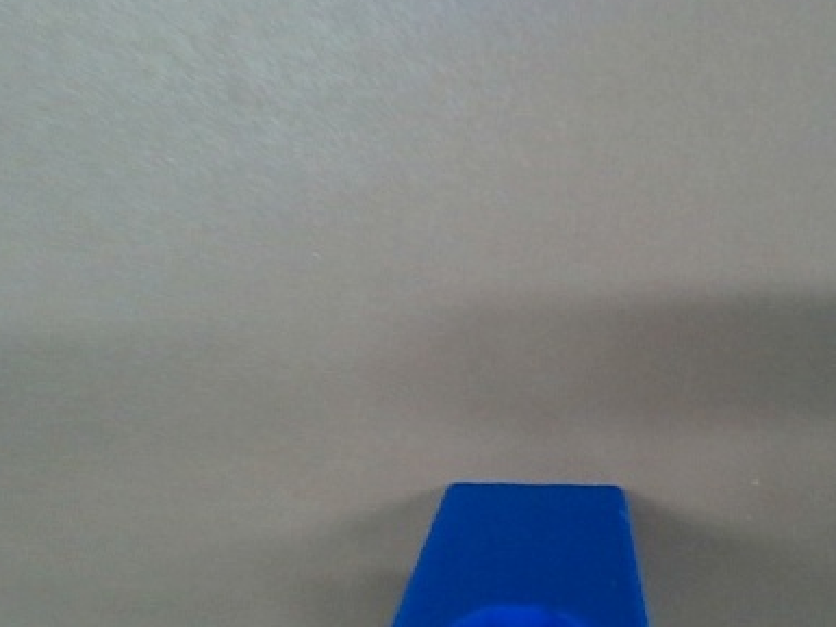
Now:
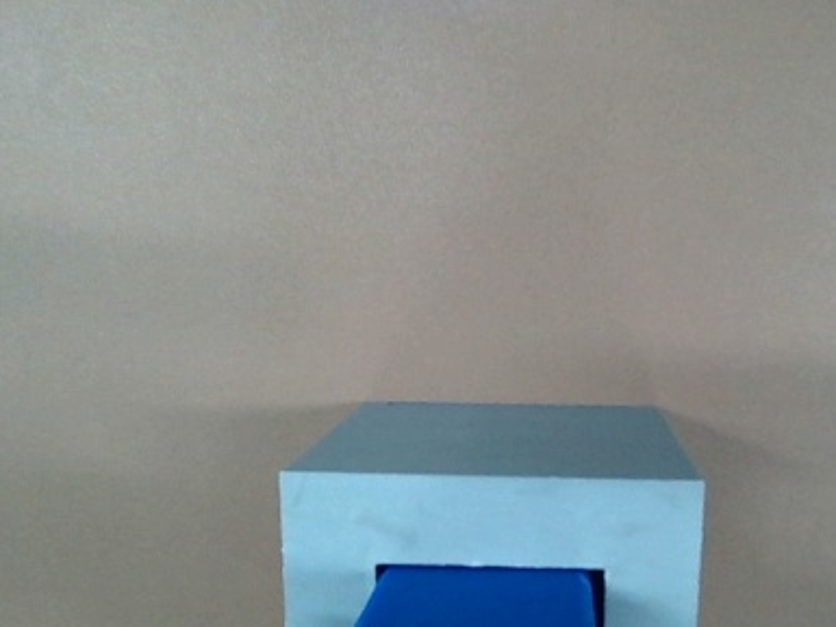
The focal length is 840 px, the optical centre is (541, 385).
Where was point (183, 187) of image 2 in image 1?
out of view
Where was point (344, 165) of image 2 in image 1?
out of view
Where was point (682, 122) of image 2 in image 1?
out of view
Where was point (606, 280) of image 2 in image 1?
out of view
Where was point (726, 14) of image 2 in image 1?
out of view
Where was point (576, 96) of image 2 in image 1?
out of view
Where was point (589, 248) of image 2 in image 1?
out of view
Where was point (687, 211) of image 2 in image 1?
out of view
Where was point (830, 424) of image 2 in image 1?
out of view
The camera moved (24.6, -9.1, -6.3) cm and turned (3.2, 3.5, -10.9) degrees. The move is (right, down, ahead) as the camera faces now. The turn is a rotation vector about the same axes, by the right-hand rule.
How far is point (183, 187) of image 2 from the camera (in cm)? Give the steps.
Same point in image 1: out of view, so can't triangulate
Depth by eye ≈ 24.3 cm
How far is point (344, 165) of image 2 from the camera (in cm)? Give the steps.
Same point in image 1: out of view, so can't triangulate
Depth by eye ≈ 24.2 cm
